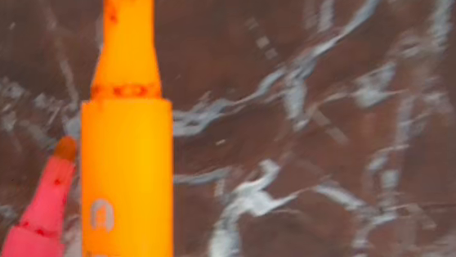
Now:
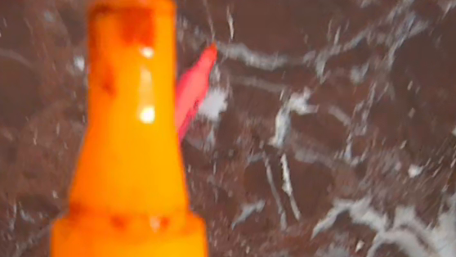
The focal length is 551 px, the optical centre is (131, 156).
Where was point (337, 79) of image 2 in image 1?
[330, 112]
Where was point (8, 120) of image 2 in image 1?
out of view
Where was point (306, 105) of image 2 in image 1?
[271, 198]
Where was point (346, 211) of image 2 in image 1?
out of view
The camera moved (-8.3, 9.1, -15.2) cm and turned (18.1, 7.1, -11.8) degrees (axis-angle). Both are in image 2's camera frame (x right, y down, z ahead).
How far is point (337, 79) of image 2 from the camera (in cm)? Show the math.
Same point in image 1: (330, 112)
Lens distortion: small, but non-square pixels can throw off triangulation
Depth by eye: about 31.6 cm
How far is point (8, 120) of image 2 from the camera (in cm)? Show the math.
Same point in image 1: out of view, so can't triangulate
Depth by eye: about 25.5 cm
